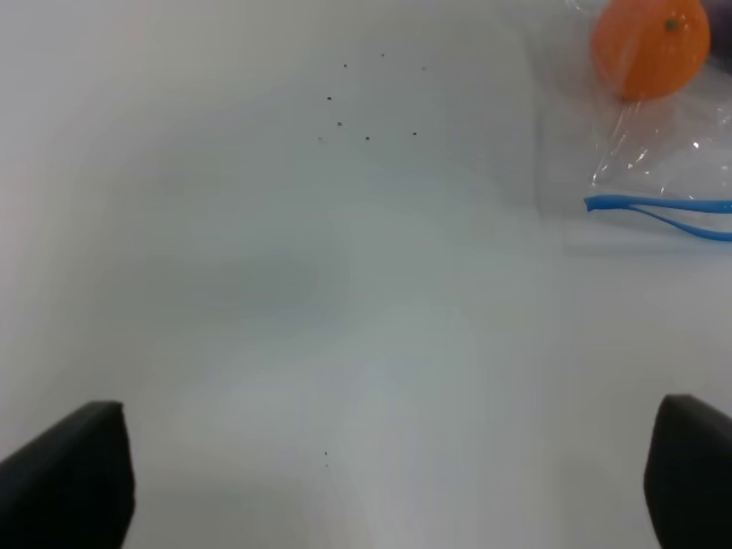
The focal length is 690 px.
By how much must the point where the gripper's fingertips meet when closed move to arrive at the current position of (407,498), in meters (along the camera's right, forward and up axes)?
(0.015, 0.245, -0.086)

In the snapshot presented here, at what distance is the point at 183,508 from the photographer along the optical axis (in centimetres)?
36.4

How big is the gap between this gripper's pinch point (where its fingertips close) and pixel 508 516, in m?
0.267

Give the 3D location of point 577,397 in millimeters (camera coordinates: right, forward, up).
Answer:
(119, 407, -69)

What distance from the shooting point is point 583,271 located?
1.503 ft

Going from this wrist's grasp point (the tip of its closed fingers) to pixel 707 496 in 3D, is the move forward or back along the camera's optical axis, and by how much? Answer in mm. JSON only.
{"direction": "back", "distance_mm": 29}

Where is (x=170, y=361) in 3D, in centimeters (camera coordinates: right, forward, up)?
(-12.0, 41.5, -5.0)

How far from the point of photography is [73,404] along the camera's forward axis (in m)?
0.397

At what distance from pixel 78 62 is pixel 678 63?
1.426ft

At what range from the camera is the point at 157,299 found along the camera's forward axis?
1.441 ft

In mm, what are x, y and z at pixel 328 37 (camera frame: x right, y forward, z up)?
(-34, 547, 190)

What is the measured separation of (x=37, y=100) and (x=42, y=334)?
193 millimetres

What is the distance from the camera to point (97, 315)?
43.2 centimetres

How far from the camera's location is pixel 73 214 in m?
0.470

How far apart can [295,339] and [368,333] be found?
0.045 meters

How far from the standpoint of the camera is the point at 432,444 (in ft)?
1.273

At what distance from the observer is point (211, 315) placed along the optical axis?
434 mm

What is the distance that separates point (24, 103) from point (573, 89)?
407mm

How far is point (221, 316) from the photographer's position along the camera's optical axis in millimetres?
433

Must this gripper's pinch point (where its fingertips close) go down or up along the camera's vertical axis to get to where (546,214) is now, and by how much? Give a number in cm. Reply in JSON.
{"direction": "up", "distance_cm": 7.5}

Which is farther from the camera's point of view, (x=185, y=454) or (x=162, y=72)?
(x=162, y=72)

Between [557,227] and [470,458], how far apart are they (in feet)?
0.584

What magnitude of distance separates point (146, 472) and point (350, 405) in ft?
0.996
